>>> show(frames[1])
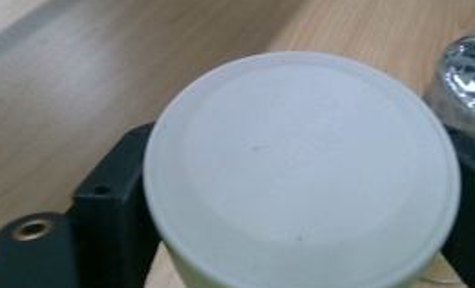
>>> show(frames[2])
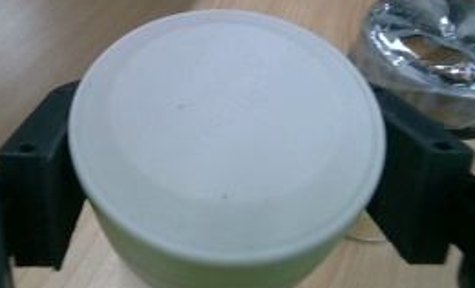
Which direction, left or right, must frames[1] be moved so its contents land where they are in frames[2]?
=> left
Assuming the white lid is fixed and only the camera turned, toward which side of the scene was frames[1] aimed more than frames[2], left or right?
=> left
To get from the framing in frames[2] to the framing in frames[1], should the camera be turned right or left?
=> left
